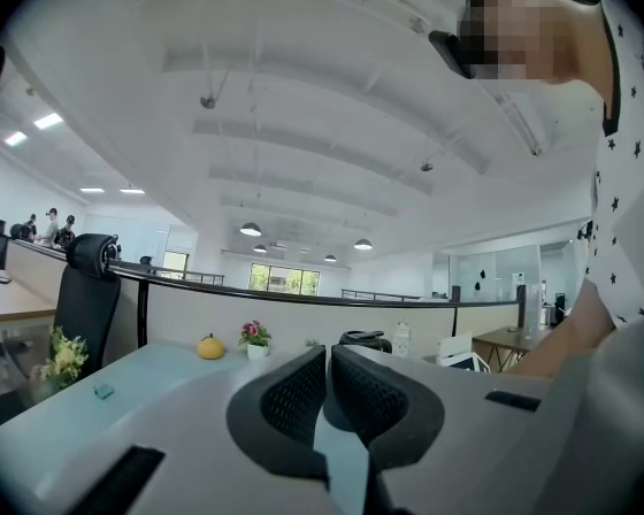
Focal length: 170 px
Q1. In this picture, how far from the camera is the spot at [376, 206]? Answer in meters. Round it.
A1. 5.06 meters

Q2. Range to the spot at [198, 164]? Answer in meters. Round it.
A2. 3.30 meters

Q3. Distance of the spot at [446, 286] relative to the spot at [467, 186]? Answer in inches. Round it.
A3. 119 inches

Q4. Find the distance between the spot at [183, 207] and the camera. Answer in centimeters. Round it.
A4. 329 centimeters

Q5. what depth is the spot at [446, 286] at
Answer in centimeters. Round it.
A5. 464 centimeters

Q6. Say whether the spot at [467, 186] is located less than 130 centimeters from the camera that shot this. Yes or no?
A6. no

